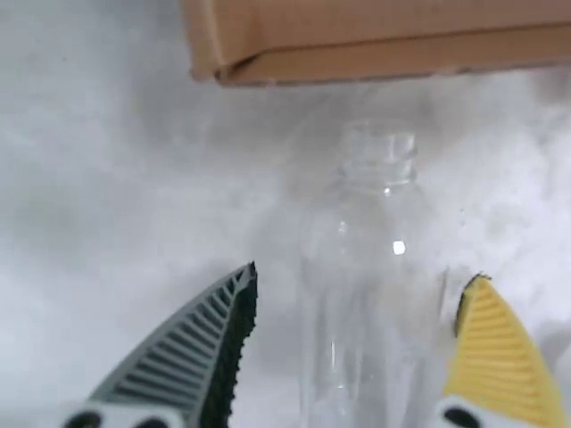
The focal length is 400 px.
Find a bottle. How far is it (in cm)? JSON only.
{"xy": [369, 292], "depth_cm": 14.1}
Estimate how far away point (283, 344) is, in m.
0.15
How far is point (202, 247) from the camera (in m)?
0.14
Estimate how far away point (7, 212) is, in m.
0.13
